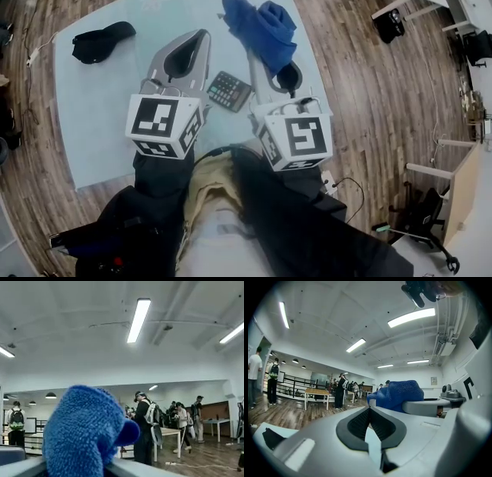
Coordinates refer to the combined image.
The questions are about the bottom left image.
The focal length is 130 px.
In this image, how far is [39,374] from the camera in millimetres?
3541

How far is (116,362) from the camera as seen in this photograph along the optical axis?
4034mm

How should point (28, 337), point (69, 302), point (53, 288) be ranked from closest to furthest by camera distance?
point (53, 288)
point (69, 302)
point (28, 337)

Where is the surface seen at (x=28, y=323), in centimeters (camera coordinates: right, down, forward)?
(-231.8, -153.1, 266.4)

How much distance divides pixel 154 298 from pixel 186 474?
11.872 ft

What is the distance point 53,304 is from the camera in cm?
242.5

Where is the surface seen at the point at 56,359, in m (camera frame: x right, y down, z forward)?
(-2.029, -0.672, 3.741)

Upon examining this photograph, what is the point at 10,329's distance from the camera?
2.571 m

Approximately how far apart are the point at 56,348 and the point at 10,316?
5.773 ft

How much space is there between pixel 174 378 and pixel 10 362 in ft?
18.203

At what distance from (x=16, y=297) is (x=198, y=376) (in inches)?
213.54

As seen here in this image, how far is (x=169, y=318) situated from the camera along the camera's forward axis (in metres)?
3.258

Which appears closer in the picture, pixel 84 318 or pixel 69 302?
pixel 69 302

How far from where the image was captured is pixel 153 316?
3.306 meters

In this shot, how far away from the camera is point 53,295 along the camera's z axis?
2216 mm

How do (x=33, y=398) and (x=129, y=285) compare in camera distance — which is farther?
(x=33, y=398)

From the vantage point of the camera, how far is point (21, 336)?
3.052 m
